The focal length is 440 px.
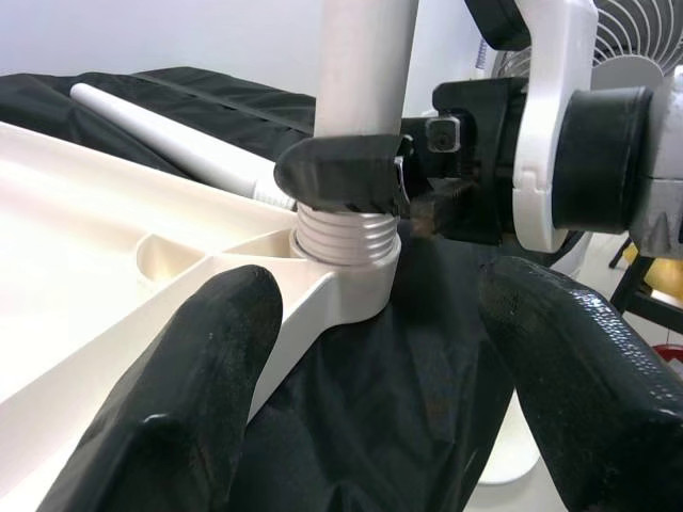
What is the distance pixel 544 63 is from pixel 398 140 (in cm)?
4.7

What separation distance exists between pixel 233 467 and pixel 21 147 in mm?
303

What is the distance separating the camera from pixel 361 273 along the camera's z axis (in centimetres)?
19.4

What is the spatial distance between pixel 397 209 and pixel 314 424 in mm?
87

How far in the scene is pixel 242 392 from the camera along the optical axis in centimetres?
7.5

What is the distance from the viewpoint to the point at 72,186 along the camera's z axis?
9.85 inches

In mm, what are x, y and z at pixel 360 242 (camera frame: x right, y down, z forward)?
(6, -5, 187)

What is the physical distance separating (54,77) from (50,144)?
0.887 ft

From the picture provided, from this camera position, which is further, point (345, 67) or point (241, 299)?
point (345, 67)

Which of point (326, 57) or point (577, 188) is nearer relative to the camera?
point (577, 188)

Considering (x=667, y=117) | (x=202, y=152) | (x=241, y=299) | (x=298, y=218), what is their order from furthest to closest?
(x=202, y=152) > (x=298, y=218) > (x=667, y=117) > (x=241, y=299)

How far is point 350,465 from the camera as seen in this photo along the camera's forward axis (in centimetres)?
15.3

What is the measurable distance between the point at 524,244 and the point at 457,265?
0.115 metres

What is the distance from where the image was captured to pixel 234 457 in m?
0.071

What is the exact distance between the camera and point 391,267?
203mm

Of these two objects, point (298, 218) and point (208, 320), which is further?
point (298, 218)

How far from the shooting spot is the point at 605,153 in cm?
11.8

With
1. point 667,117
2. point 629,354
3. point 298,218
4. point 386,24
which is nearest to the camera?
point 629,354

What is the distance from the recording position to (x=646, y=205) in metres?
0.116

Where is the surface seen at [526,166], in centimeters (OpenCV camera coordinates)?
(5.0, -2.4, 12.2)

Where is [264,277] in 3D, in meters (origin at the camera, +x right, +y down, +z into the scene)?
(-0.019, 0.005, 0.097)

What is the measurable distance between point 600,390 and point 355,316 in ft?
0.493

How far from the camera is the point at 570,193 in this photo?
124mm
